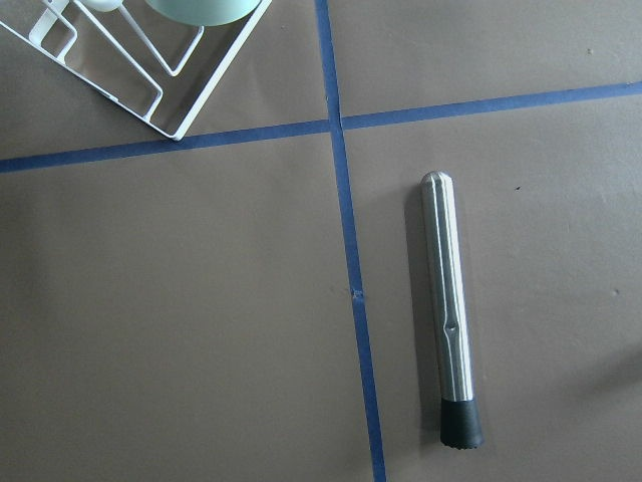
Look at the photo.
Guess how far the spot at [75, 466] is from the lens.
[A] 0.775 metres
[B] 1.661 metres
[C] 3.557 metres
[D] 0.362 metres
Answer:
[D] 0.362 metres
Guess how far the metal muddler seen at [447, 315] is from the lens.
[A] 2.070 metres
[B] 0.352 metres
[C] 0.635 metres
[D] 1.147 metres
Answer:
[B] 0.352 metres
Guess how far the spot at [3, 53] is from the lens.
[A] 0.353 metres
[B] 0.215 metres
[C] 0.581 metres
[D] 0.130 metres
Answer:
[A] 0.353 metres
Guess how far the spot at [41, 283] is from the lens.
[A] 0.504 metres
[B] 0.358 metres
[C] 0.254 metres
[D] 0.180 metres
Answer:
[B] 0.358 metres
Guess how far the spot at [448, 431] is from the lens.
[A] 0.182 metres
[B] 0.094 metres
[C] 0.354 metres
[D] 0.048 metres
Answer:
[C] 0.354 metres
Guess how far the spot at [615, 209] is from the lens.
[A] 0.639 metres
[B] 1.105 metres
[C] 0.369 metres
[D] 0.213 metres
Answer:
[C] 0.369 metres
